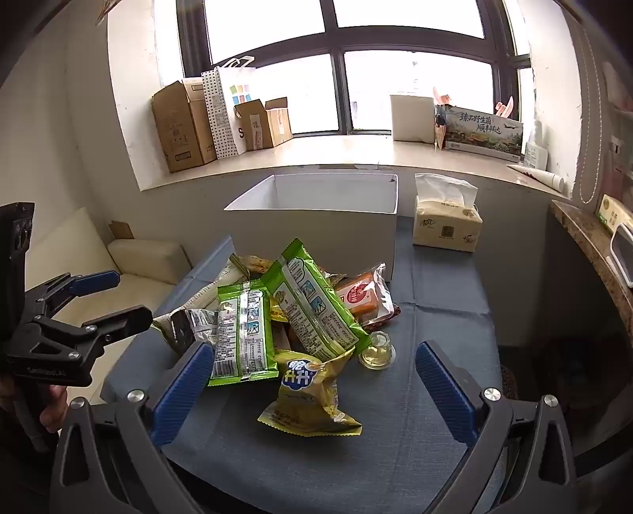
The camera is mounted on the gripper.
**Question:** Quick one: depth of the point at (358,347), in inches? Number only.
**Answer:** 9.5

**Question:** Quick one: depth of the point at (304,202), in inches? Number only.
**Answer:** 22.0

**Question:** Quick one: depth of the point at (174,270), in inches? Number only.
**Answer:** 34.9

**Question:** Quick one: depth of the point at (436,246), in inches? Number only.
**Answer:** 17.2

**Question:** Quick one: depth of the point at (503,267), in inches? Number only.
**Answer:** 20.7

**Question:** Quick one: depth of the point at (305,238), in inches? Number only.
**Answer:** 14.9

